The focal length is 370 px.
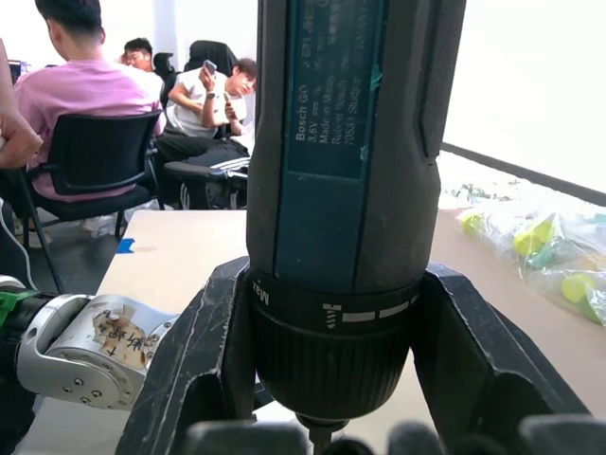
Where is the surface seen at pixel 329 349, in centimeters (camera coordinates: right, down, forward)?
(0.5, 2.4, 7.2)

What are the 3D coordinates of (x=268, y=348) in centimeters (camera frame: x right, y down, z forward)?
(-0.7, 2.6, 7.8)

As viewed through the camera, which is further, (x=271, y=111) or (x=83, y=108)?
(x=83, y=108)

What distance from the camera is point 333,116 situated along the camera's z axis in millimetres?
61

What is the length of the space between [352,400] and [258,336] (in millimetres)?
25

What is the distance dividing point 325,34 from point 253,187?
1.11 inches

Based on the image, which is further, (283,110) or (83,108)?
(83,108)

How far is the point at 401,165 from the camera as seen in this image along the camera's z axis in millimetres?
62

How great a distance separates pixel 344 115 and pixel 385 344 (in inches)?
1.77

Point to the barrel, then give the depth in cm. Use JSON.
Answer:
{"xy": [341, 189], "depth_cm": 6.3}

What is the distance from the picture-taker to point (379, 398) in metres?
0.083

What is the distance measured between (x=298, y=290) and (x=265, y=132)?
29mm

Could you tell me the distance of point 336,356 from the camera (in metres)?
0.073

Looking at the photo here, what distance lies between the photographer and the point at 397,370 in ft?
0.273

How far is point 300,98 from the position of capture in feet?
0.199

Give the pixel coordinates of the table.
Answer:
(189,251)

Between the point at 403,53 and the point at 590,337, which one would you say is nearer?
the point at 403,53

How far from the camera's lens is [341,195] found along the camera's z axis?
6.3 cm

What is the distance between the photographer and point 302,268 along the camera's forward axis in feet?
0.222
